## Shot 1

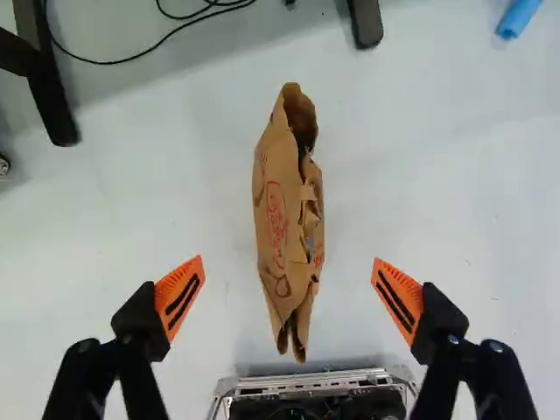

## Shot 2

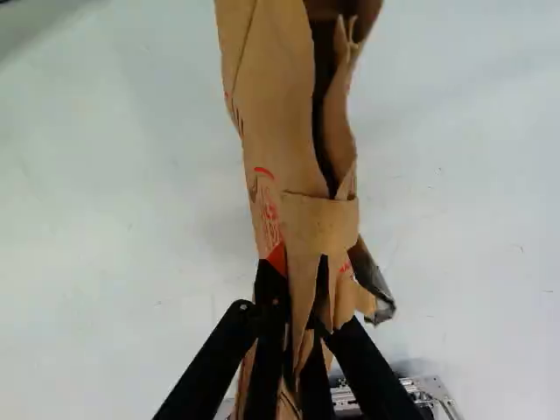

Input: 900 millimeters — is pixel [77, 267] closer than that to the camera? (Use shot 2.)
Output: Yes.
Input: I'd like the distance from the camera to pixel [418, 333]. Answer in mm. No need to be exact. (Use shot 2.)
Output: 531 millimeters.
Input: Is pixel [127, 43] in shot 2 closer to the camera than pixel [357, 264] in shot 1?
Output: Yes.
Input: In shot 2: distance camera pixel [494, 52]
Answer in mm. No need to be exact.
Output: 371 millimeters.
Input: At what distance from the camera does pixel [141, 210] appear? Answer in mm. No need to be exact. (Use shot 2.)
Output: 461 millimeters.
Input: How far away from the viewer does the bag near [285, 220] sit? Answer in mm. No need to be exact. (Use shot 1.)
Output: 339 millimeters.
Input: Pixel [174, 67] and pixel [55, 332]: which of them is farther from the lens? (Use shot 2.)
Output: Pixel [55, 332].
